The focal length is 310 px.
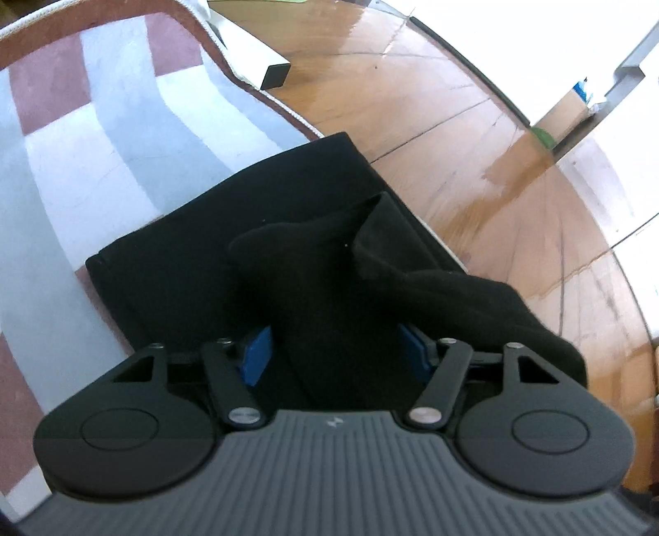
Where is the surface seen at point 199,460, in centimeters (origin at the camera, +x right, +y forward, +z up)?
(-2.6, 4.6, -3.6)

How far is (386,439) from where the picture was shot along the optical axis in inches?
2.13

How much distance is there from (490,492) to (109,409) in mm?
84

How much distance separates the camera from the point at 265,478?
4.4cm

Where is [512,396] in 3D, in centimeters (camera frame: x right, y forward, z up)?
(4.4, 6.3, -3.1)

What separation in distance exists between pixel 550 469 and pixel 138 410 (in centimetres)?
9.0

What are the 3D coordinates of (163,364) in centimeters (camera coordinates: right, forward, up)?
(-5.3, 8.0, -2.8)

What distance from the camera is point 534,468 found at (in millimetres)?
42

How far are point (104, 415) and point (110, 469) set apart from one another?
0.017 metres

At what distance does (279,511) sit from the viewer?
0.124ft

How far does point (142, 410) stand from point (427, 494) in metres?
0.063

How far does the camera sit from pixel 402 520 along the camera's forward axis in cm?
3.6

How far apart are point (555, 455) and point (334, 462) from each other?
4.6 centimetres

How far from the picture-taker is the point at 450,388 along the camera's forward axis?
0.074m

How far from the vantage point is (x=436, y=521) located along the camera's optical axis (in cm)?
3.5

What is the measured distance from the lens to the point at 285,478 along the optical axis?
4.4 cm

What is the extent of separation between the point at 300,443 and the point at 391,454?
1.8 cm

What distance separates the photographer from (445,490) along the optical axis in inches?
1.62
